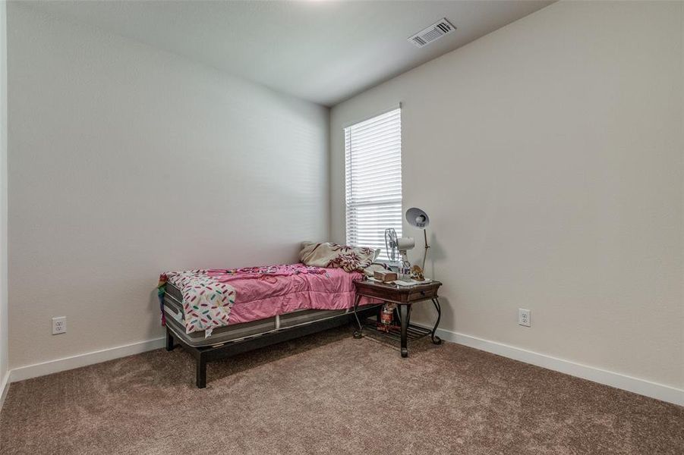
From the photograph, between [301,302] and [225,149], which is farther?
[225,149]

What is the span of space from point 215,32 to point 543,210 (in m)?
2.93

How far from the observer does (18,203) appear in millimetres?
2217

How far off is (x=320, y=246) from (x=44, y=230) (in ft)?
7.54

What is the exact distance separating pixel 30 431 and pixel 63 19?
2757mm

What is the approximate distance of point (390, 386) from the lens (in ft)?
6.73

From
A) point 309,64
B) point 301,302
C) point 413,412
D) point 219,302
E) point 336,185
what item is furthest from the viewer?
point 336,185

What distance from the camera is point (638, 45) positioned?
2.00 m

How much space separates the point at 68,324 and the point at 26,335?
0.23m

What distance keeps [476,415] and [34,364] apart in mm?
2900

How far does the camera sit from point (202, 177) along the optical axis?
3.09 m

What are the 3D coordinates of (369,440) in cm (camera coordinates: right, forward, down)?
(13, 152, 101)

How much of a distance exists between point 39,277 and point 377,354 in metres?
2.54

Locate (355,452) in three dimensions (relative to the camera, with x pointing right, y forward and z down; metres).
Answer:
(0.06, 1.44, 1.01)

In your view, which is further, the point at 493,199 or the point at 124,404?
the point at 493,199

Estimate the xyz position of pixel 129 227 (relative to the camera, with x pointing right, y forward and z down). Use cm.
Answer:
(-176, 265, 0)

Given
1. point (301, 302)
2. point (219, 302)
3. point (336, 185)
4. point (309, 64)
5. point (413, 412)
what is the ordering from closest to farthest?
point (413, 412) → point (219, 302) → point (301, 302) → point (309, 64) → point (336, 185)

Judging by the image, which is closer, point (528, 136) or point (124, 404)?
point (124, 404)

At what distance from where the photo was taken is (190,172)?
9.91 ft

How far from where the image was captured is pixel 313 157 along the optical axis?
406cm

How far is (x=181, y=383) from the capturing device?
2117 mm

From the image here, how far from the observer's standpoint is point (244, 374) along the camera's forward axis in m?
2.26

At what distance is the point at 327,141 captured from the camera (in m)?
4.22
